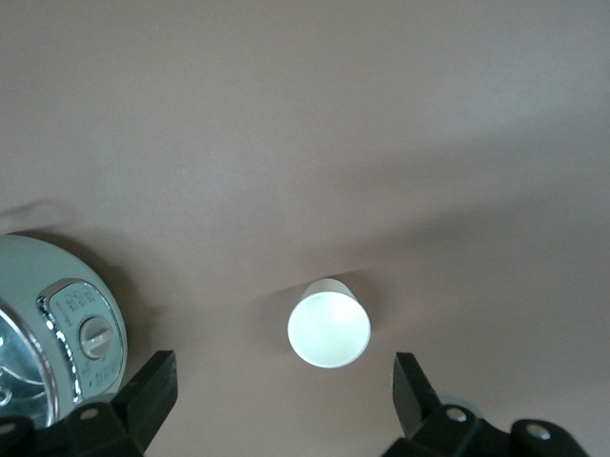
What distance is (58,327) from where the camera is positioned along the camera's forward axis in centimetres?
32.7

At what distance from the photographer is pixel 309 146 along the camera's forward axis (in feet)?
1.33

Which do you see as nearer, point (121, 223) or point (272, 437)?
point (121, 223)

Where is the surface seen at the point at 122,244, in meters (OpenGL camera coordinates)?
(-0.216, -0.013, -0.428)

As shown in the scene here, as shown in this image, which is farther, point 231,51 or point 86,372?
point 231,51

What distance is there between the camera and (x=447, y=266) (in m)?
0.42

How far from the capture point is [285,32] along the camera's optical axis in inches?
15.27

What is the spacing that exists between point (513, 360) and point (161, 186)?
1.503 ft

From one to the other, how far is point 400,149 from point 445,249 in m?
0.12

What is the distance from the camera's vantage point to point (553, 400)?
44.1 cm

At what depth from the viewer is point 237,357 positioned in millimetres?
446

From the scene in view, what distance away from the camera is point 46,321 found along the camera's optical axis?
1.054 feet

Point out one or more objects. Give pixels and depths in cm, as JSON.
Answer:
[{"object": "table", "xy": [282, 401], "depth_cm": 45.3}]

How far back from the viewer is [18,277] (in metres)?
0.33

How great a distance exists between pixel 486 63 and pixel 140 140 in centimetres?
38.3

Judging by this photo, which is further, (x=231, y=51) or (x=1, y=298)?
(x=231, y=51)

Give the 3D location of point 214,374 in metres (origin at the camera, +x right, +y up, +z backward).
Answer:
(-0.114, -0.174, -0.450)

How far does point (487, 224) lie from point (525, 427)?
1.157 feet
